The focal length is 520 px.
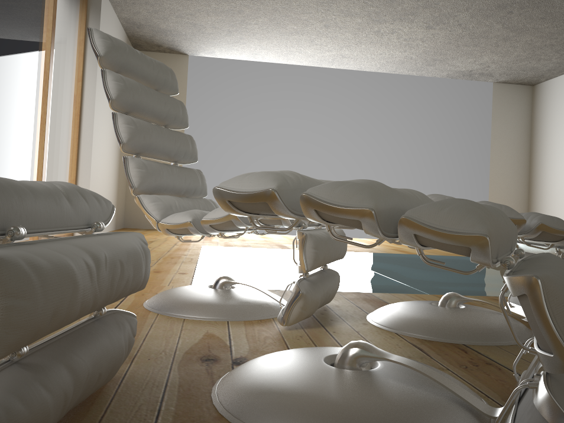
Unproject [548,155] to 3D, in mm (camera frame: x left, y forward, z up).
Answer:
(-3857, 7514, 803)

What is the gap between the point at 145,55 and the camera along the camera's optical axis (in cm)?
207

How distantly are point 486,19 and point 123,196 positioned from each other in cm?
489

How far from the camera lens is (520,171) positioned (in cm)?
794

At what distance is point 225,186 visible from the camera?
0.88m

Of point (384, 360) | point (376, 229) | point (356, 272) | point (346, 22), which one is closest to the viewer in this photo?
point (376, 229)

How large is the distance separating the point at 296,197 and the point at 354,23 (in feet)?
17.3

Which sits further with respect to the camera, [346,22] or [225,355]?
[346,22]

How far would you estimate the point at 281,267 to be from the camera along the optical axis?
333 cm

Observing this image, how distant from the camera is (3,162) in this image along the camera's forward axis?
3356mm

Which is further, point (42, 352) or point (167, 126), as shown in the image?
point (167, 126)

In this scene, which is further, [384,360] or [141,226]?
[141,226]

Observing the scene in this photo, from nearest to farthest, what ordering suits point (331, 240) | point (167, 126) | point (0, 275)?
1. point (0, 275)
2. point (331, 240)
3. point (167, 126)

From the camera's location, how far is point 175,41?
6690 mm

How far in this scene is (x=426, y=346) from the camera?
1484 millimetres

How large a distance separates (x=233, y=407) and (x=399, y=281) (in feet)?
6.93

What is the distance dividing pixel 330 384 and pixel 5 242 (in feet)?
1.90

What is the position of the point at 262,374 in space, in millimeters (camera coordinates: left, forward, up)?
(37, 1018, -311)

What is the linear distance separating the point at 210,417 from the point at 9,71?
318 centimetres

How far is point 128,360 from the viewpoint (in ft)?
4.01

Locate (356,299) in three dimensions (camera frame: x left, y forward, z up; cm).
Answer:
(-32, 224, -37)

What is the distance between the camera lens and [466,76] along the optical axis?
25.0 ft

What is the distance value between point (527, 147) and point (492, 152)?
569 millimetres
